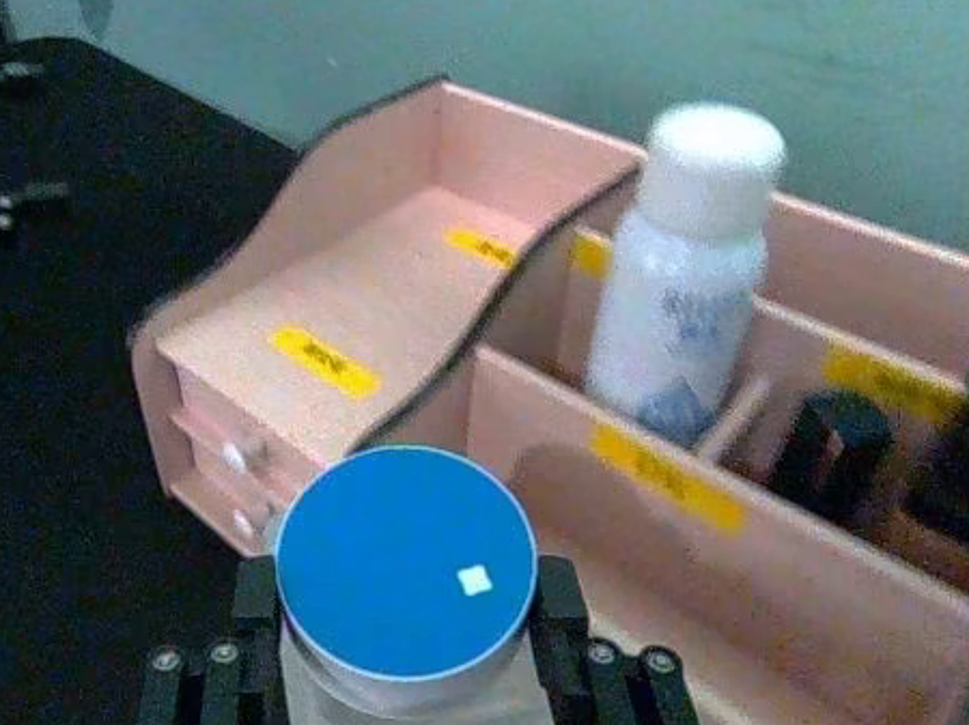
To pick up the bottle, how wide is it across in centimeters? Tell me briefly.
The estimated width of the bottle is 4.1 centimetres.
To pick up the blue lid, how wide is it across in centimeters? Tell me briefly.
The estimated width of the blue lid is 4.4 centimetres.
The bottle — how long is it in centimeters? Tell me briefly.
The maximum extent of the bottle is roughly 9.8 centimetres.
Need depth of the blue lid from the camera. Report lengths in centimeters. Tell me briefly.
The distance from the camera to the blue lid is 14.8 centimetres.
